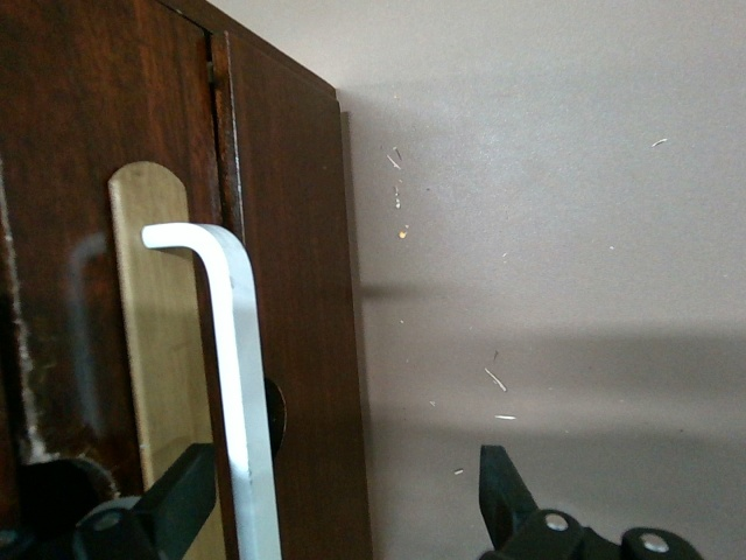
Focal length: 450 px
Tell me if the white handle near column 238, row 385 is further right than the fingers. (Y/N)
N
